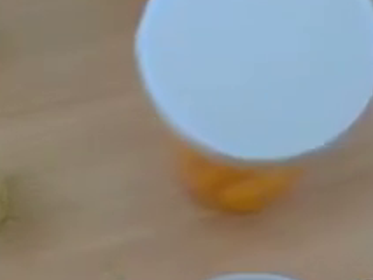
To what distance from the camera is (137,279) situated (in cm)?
16.3

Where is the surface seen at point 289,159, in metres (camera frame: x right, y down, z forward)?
(0.020, 0.004, 0.111)

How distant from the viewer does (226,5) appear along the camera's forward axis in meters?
0.119

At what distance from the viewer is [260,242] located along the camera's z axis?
0.549 ft

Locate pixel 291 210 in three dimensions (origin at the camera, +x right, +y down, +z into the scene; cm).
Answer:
(3.2, 2.2, 17.1)

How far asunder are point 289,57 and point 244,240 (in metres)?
0.069

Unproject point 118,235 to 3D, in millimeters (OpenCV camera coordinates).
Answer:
(-20, 28, 166)

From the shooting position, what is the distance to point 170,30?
0.118m

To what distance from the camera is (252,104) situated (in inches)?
4.44

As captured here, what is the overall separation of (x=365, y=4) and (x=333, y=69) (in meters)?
0.016

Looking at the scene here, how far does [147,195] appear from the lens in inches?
6.71

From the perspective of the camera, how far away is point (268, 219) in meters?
0.170

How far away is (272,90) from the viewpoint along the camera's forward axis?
11.4 centimetres

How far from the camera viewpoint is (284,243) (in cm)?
16.7
